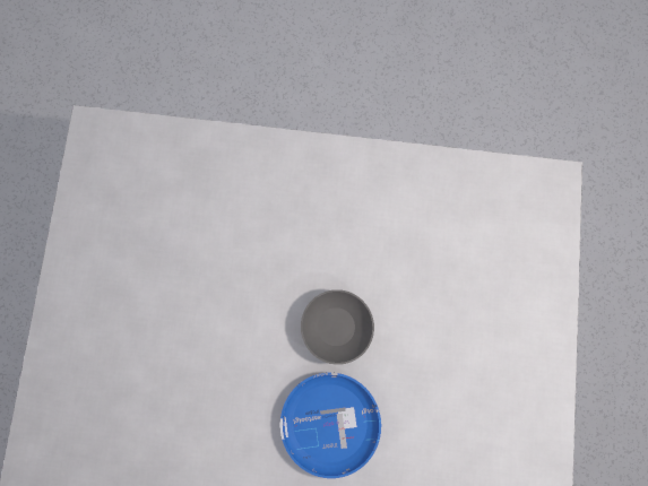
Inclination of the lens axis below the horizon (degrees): 81°
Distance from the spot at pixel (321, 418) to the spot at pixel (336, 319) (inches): 6.3 inches
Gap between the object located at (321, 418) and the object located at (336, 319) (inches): 0.7 inches
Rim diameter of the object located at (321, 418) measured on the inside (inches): 6.0 inches
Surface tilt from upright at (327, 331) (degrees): 90°
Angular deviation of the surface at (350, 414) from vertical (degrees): 90°
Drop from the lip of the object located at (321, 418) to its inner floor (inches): 0.7 inches
